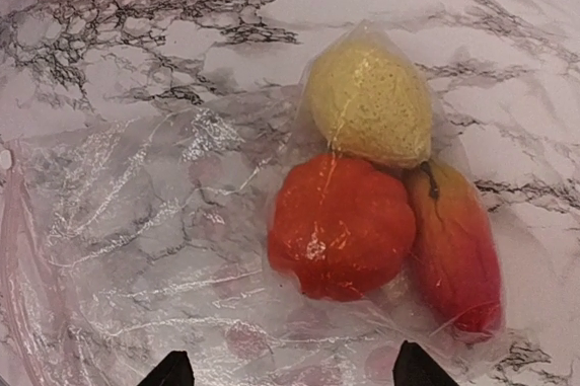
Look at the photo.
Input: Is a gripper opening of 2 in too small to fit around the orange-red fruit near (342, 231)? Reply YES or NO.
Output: YES
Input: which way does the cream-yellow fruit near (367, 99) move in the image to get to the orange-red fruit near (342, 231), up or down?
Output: Down
